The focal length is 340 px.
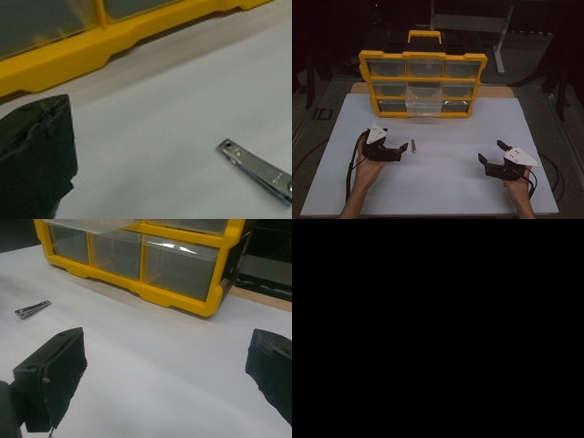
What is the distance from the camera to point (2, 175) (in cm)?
7.0

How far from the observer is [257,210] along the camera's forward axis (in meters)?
0.18

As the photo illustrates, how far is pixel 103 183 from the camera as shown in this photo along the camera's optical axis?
0.20m

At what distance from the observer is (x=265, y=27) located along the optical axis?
0.28 m

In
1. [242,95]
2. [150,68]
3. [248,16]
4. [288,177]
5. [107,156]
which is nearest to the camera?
[288,177]

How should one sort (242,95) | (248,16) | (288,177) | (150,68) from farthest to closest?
(248,16) > (150,68) > (242,95) > (288,177)

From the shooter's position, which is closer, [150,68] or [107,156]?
[107,156]

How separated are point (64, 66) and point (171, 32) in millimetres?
94

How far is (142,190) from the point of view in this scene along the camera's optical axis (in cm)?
19.4

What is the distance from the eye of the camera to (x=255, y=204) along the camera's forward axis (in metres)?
0.18

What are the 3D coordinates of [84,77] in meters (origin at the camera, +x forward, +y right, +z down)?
(0.257, -0.043, -0.023)

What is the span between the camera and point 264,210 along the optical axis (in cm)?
17.9

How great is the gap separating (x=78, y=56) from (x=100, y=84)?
24 millimetres

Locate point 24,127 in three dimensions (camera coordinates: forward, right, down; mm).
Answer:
(79, -25, 4)

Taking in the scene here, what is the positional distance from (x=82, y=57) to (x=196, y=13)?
0.10 m

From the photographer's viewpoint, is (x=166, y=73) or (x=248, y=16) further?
(x=248, y=16)

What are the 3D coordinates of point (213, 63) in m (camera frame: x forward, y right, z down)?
(0.259, 0.052, -0.035)

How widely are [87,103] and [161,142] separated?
0.198ft

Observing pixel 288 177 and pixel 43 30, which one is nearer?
pixel 288 177

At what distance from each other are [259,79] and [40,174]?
0.651ft

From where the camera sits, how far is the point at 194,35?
28.3 centimetres

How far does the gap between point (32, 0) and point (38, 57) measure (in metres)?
0.04

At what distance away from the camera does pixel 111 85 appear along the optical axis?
250mm
